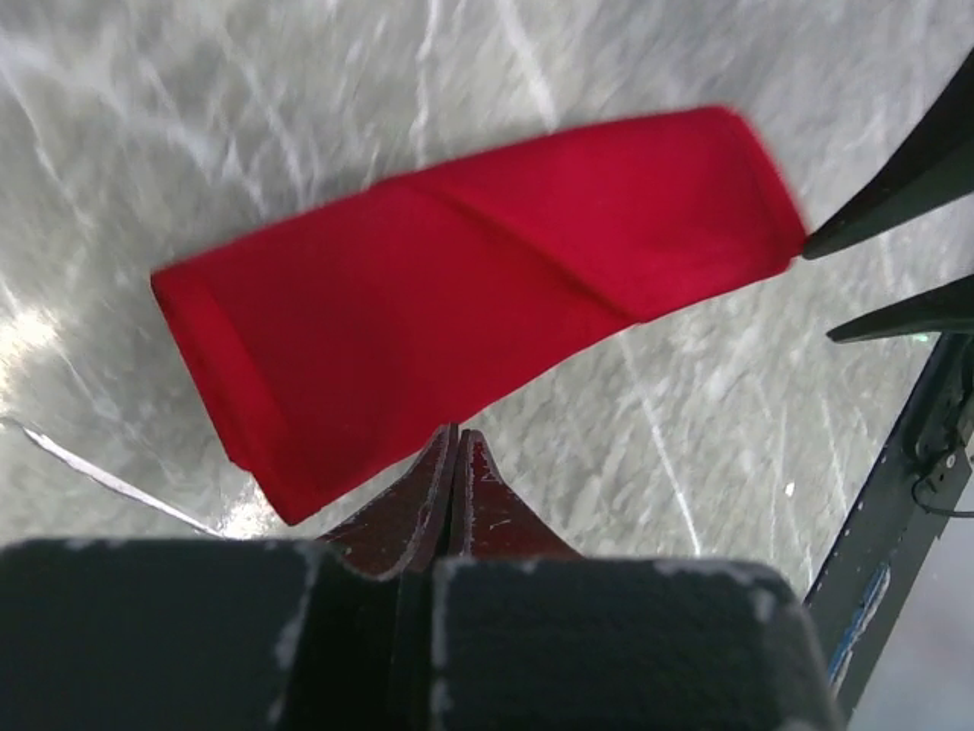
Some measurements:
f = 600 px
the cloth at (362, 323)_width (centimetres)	8.1
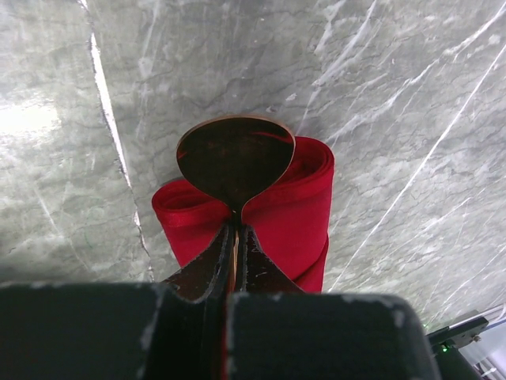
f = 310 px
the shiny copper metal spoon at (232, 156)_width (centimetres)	4.1
